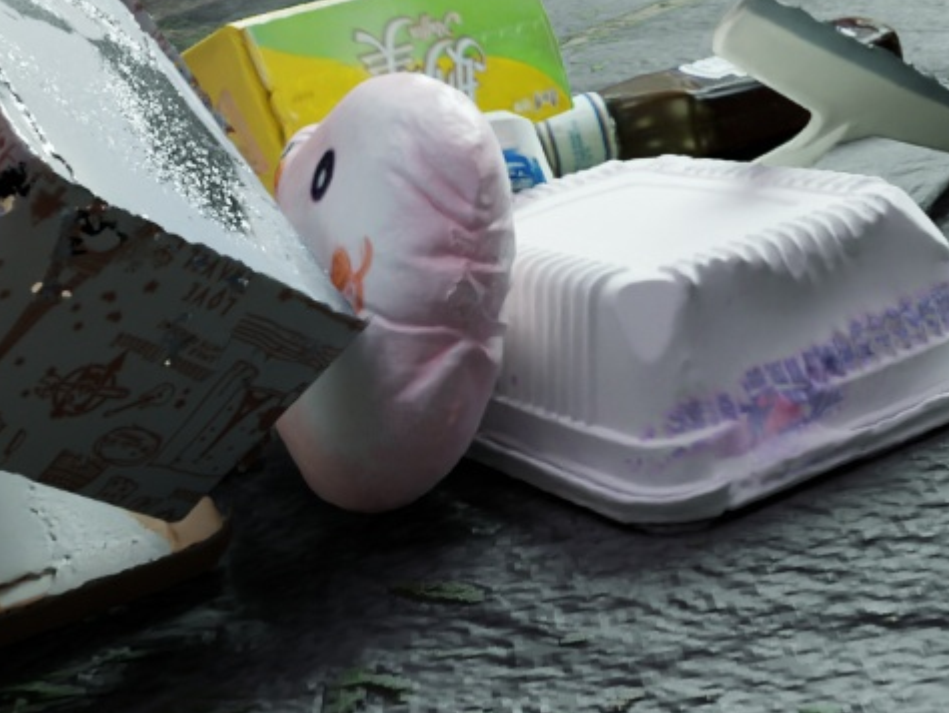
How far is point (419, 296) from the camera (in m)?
0.505
